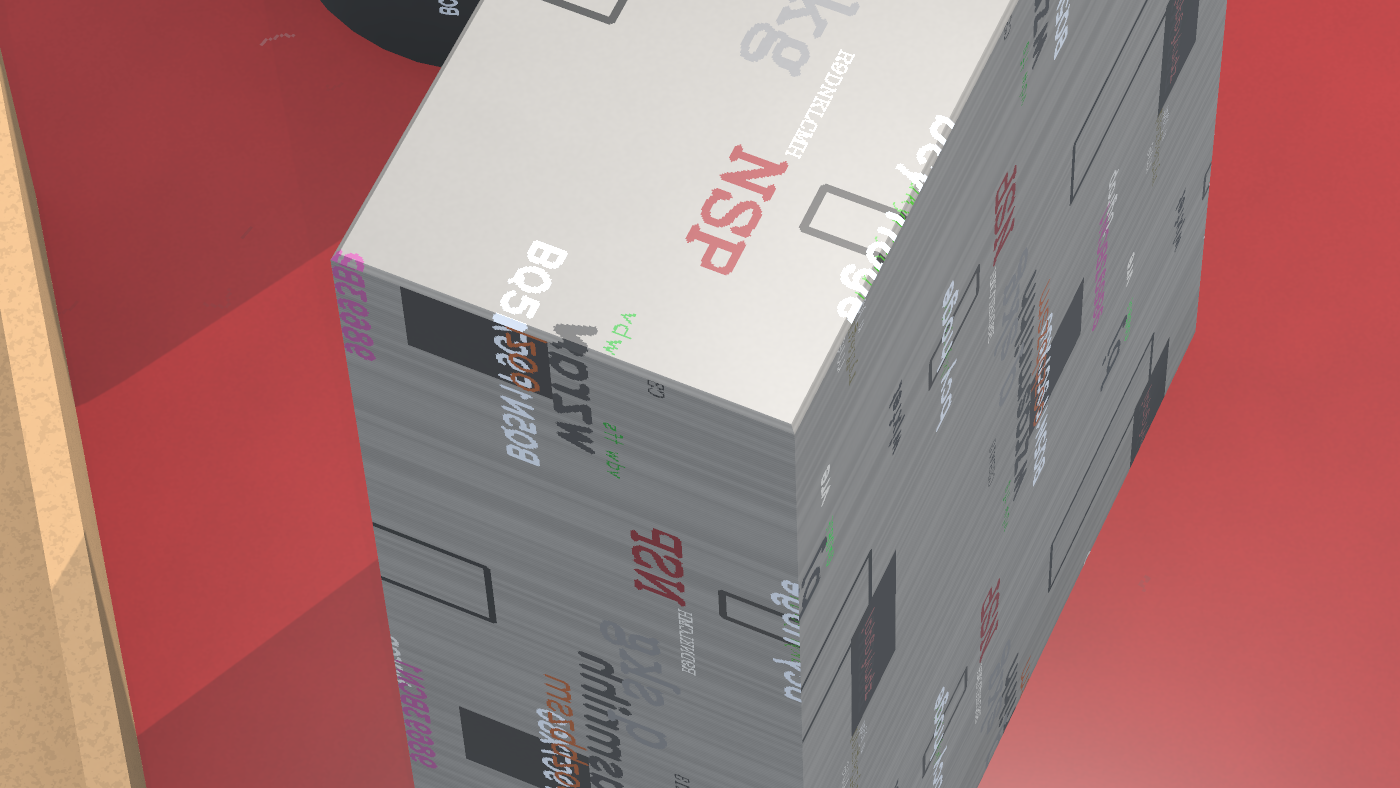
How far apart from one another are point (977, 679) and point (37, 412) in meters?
0.150

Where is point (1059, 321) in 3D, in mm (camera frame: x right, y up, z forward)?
(53, 11, 799)

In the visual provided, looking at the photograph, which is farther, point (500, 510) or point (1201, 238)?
point (1201, 238)

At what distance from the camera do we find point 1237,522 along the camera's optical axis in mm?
900

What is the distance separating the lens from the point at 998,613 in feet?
2.746

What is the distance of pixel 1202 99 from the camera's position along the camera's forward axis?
84.6cm

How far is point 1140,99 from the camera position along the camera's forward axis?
0.797 metres

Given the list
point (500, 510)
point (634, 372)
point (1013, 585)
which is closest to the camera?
point (634, 372)

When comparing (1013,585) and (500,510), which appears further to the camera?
(1013,585)

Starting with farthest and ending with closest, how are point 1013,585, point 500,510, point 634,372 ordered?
point 1013,585 > point 500,510 > point 634,372

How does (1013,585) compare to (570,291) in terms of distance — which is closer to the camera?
(570,291)

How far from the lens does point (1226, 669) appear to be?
0.886 meters

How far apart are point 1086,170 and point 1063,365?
0.046 meters

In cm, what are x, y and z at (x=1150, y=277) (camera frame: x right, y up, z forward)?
(7.1, 1.8, 85.8)

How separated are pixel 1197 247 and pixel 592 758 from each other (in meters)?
0.174

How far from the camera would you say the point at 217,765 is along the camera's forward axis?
2.893ft

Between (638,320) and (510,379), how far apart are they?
0.021m

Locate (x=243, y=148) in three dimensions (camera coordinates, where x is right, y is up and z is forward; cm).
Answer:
(-7.9, 4.3, 94.4)

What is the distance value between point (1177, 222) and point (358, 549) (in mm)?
147

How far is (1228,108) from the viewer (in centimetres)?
94.2

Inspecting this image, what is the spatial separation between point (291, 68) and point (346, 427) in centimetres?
7.4

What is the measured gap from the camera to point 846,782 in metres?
0.771

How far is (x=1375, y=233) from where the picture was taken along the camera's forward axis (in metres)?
0.928
